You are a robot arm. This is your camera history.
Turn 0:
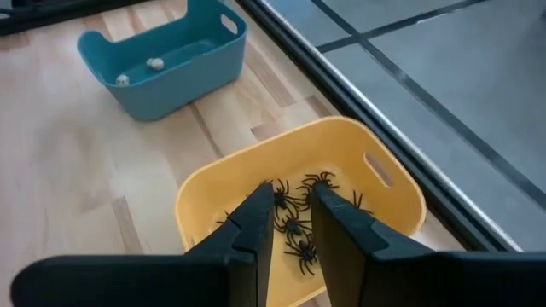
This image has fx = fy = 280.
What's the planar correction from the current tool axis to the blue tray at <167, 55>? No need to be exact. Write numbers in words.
left: fourteen centimetres; up: five centimetres
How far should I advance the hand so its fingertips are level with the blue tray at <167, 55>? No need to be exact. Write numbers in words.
twenty-six centimetres
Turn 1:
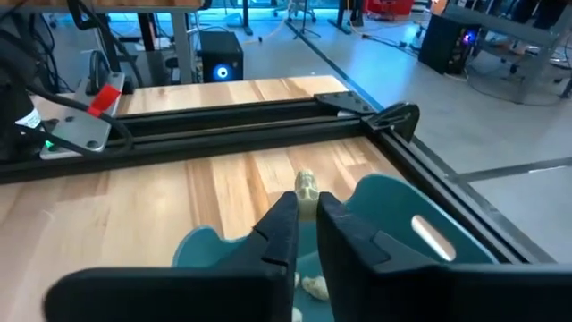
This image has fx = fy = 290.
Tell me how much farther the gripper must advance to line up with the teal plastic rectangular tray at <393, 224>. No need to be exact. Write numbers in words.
eight centimetres
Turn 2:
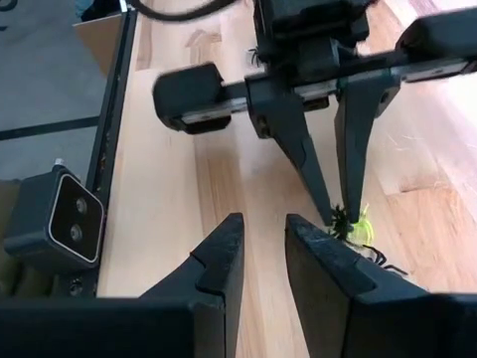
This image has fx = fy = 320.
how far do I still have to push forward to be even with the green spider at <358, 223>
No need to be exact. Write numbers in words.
eight centimetres
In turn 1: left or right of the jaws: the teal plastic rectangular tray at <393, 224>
right
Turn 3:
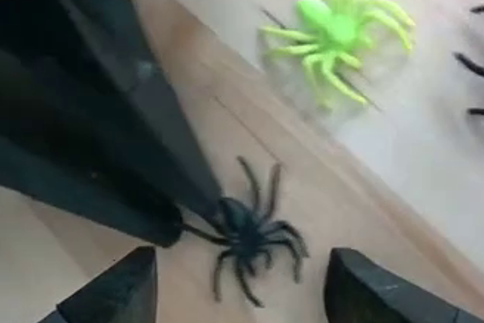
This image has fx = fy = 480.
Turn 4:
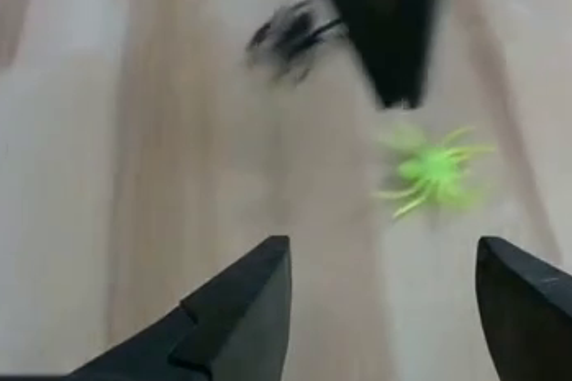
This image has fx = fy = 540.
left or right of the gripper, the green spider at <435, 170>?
right
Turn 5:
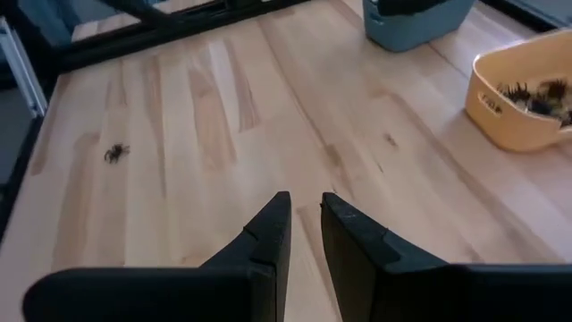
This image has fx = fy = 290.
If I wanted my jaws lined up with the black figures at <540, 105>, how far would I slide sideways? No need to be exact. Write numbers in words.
right: twenty-seven centimetres
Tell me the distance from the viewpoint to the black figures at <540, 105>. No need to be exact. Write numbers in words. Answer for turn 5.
thirty-two centimetres
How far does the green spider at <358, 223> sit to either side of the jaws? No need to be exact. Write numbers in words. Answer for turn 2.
right: six centimetres
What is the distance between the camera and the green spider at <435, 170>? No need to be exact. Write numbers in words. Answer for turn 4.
fifteen centimetres
